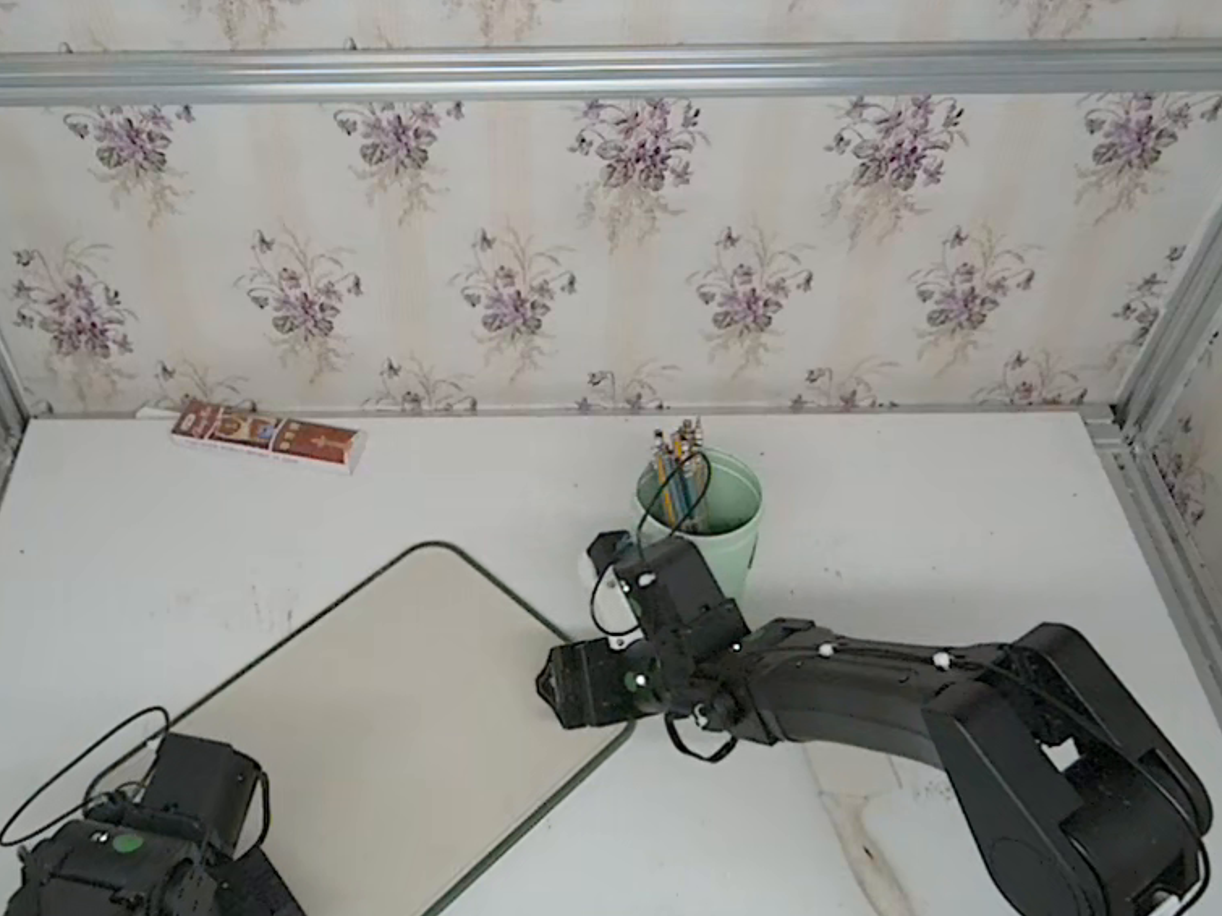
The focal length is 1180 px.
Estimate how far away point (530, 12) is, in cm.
96.5
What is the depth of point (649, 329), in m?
1.204
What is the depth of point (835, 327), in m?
1.204
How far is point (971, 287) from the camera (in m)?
1.179
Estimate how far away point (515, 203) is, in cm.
109.4
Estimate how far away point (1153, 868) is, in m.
0.548
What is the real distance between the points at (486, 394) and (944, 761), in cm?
77.2
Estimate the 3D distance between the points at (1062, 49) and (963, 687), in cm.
65.7
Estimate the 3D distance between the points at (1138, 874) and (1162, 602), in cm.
63.5
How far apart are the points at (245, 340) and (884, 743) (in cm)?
79.7
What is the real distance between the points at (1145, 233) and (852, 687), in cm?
71.6
